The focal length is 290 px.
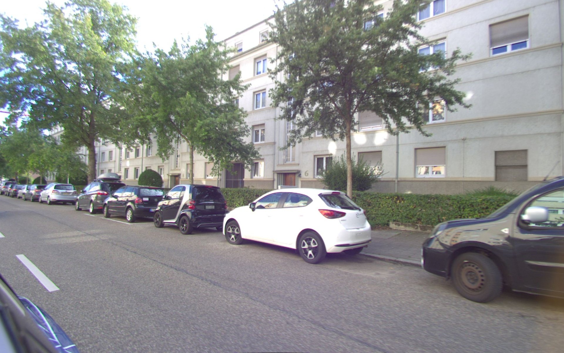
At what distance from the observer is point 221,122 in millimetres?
15037

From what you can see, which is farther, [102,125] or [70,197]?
[102,125]

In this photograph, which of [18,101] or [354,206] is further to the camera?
[18,101]

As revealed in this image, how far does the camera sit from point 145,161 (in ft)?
132

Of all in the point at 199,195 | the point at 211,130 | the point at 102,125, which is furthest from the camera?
the point at 102,125

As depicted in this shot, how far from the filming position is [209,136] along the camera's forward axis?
18073mm

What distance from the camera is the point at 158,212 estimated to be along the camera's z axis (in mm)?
10126

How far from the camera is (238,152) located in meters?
18.8

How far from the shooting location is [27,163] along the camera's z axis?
147 ft

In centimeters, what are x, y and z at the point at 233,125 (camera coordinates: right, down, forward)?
(-263, -295, 1772)

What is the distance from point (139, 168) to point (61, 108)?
14.3 meters

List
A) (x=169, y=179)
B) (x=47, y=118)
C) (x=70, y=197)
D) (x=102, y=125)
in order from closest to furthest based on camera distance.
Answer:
1. (x=70, y=197)
2. (x=47, y=118)
3. (x=102, y=125)
4. (x=169, y=179)

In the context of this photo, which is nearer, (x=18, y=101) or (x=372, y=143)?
(x=372, y=143)

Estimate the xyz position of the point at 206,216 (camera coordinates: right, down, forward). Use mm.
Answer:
(-2210, 1231, 9060)

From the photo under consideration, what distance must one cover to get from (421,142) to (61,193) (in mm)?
24391

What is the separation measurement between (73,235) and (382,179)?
15.8m

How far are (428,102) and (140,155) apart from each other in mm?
39996

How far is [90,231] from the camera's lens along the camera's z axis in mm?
9040

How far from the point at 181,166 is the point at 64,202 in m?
13.7

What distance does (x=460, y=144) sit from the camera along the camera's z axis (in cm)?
1560

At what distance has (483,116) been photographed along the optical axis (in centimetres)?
1495

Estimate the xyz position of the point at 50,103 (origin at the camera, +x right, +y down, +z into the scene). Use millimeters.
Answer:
(-20829, -6445, 26857)

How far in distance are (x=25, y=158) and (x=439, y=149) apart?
55556 mm
